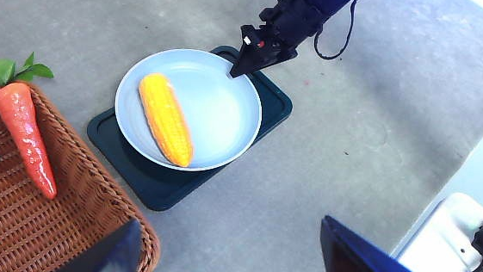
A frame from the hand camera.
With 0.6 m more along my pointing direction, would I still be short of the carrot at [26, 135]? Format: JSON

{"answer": false}

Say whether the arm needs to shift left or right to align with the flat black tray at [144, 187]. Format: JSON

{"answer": "left"}

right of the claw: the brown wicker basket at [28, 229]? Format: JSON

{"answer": false}

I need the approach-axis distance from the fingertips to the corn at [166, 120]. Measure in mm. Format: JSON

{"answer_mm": 386}

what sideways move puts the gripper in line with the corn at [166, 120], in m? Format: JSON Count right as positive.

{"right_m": -0.088}

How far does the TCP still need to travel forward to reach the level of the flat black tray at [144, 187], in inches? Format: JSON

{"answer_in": 13.4}

